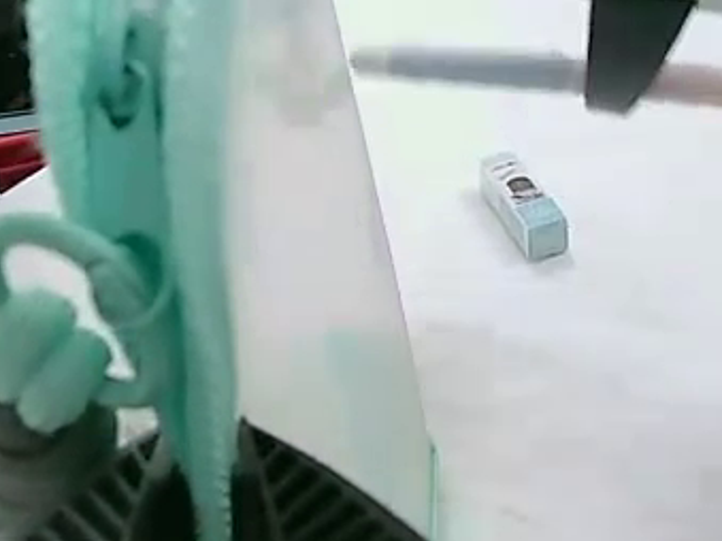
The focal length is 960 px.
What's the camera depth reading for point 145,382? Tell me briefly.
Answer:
11.4 cm, roughly.
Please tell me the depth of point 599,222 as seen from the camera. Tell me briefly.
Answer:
Approximately 38.2 cm.
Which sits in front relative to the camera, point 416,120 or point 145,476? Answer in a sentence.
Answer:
It's point 145,476.
